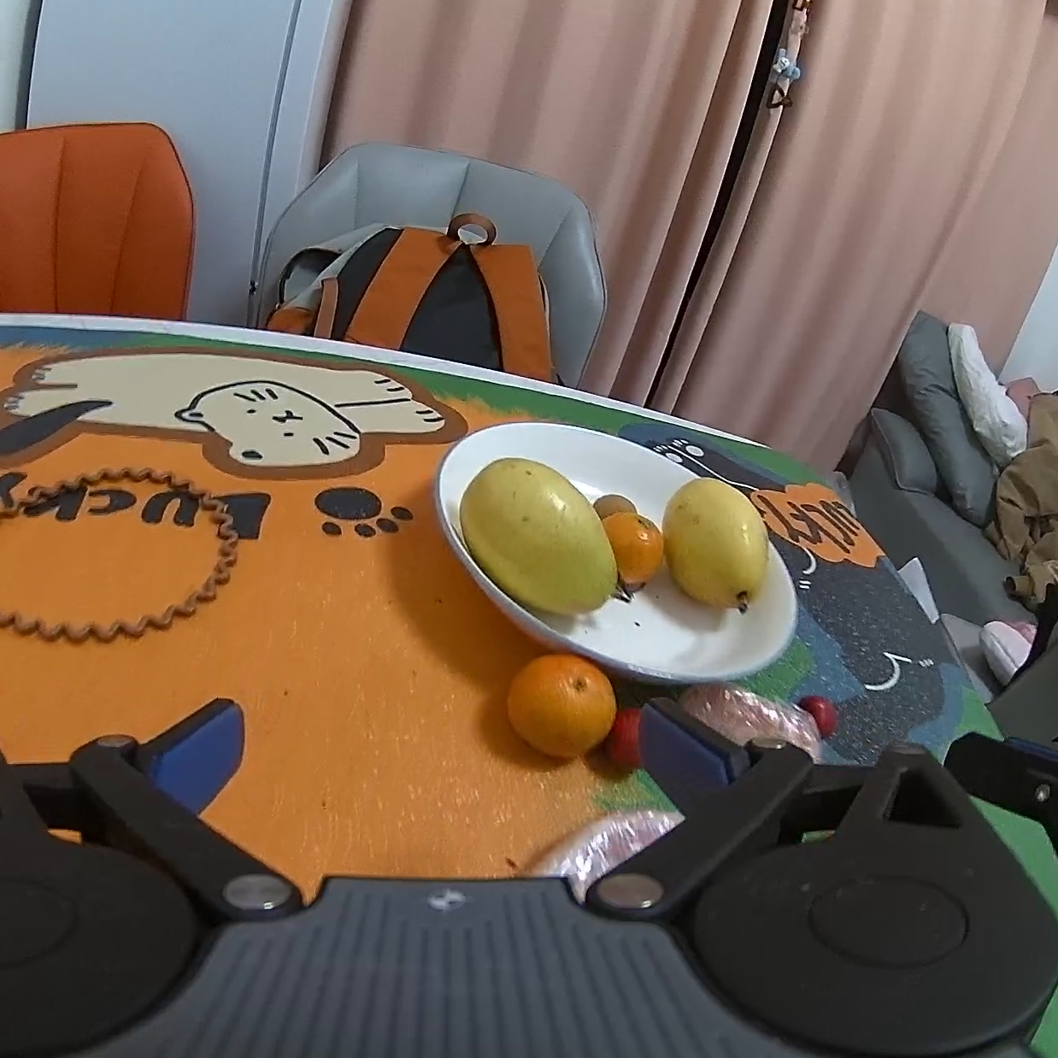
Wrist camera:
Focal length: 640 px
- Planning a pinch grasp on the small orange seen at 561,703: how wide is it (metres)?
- About 0.043 meters
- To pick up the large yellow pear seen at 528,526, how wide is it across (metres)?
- About 0.055 meters
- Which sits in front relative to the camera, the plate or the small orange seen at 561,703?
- The small orange
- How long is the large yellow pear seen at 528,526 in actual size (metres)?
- About 0.081 meters
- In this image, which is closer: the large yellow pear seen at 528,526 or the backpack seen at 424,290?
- The large yellow pear
